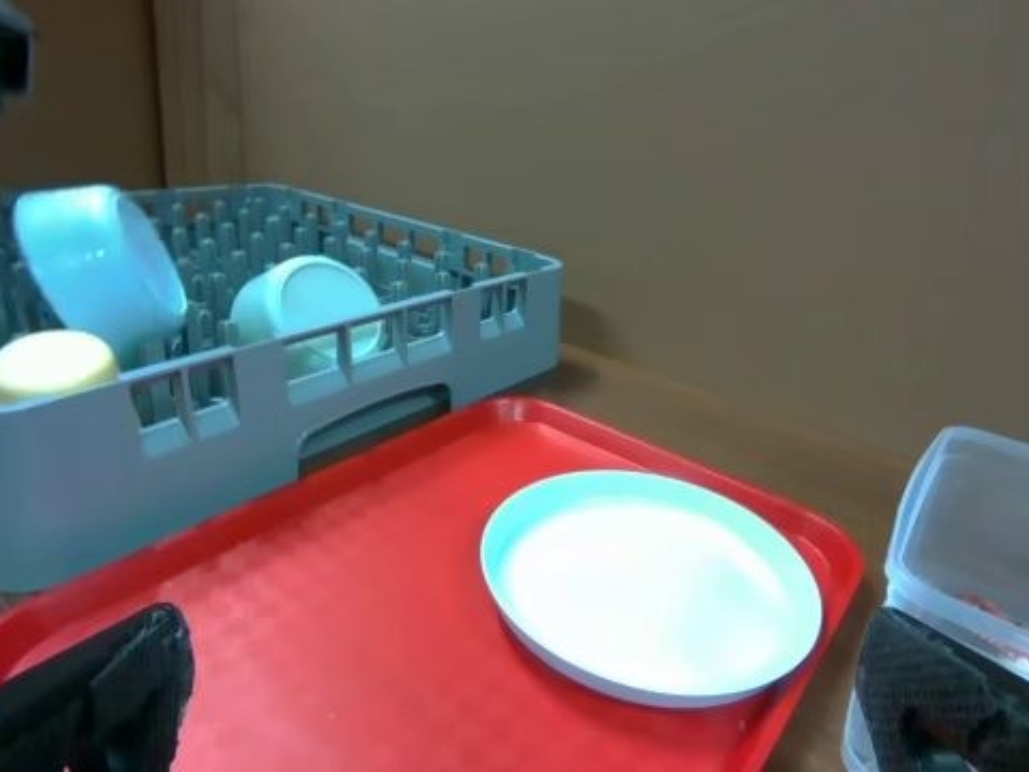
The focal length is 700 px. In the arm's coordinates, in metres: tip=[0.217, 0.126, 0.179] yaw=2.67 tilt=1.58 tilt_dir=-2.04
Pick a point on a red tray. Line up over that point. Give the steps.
Red tray: at (277, 625)
Where the gripper would land: below the picture
Error right in the picture ≈ -0.105 m
Error up in the picture ≈ 0.192 m
Picture right, in the arm's axes = (cos(yaw), sin(yaw)) = (cos(2.67), sin(2.67)) = (-0.891, 0.454)
Picture up, in the arm's axes = (-sin(yaw), cos(yaw)) = (-0.454, -0.891)
Move = error right * picture right + error up * picture up = -0.105 * (-0.891, 0.454) + 0.192 * (-0.454, -0.891) = (0.006, -0.219) m
Goal = tip + move = (0.217, 0.126) + (0.006, -0.219) = (0.223, -0.093) m
Distance to move = sqrt(0.006^2 + (-0.219)^2) = 0.219 m
Lined up before the move (within 0.02 m)? 0.219 >= 0.02, so no
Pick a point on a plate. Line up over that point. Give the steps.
Plate: at (650, 580)
Where the gripper would land: below the picture
Error right in the picture ≈ 0.089 m
Error up in the picture ≈ 0.245 m
Picture right, in the arm's axes = (cos(yaw), sin(yaw)) = (cos(2.67), sin(2.67)) = (-0.891, 0.454)
Picture up, in the arm's axes = (-sin(yaw), cos(yaw)) = (-0.454, -0.891)
Move = error right * picture right + error up * picture up = 0.089 * (-0.891, 0.454) + 0.245 * (-0.454, -0.891) = (-0.191, -0.178) m
Goal = tip + move = (0.217, 0.126) + (-0.191, -0.178) = (0.026, -0.052) m
Distance to move = sqrt((-0.191)^2 + (-0.178)^2) = 0.261 m
Lined up before the move (within 0.02 m)? 0.261 >= 0.02, so no
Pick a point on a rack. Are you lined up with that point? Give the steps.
Rack: at (384, 354)
Where the gripper would land: below the picture
Error right in the picture ≈ -0.092 m
Error up in the picture ≈ 0.400 m
Picture right, in the arm's axes = (cos(yaw), sin(yaw)) = (cos(2.67), sin(2.67)) = (-0.891, 0.454)
Picture up, in the arm's axes = (-sin(yaw), cos(yaw)) = (-0.454, -0.891)
Move = error right * picture right + error up * picture up = -0.092 * (-0.891, 0.454) + 0.400 * (-0.454, -0.891) = (-0.100, -0.398) m
Goal = tip + move = (0.217, 0.126) + (-0.100, -0.398) = (0.117, -0.272) m
Distance to move = sqrt((-0.100)^2 + (-0.398)^2) = 0.410 m
Lined up (within 0.02 m)? 0.410 >= 0.02, so no
